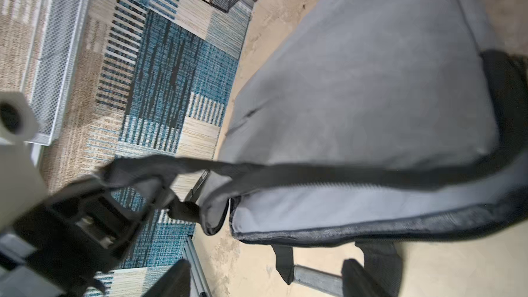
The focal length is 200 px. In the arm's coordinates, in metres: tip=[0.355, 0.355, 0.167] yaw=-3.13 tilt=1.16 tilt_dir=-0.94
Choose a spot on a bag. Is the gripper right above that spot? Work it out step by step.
Bag: at (368, 92)
Spot straight below the gripper: (401, 261)
Error right in the image ≈ 0.024 m, after correcting for the viewing angle (in raw pixels, the point is left of the landing spot)
Error up in the image ≈ 0.134 m
Image right, in the arm's axes = (cos(yaw), sin(yaw)) = (cos(-3.13), sin(-3.13)) = (-1.000, -0.012)
Image up, in the arm's axes = (-sin(yaw), cos(yaw)) = (0.012, -1.000)
Move = error right × image right + error up × image up = 0.024 × (-1.000, -0.012) + 0.134 × (0.012, -1.000) = (-0.022, -0.134) m
Target = tip + move = (0.355, 0.355) + (-0.022, -0.134) = (0.333, 0.221) m
Length of the move = √((-0.022)² + (-0.134)²) = 0.136 m
Lined up (within 0.02 m)? 0.136 ≥ 0.02, so no
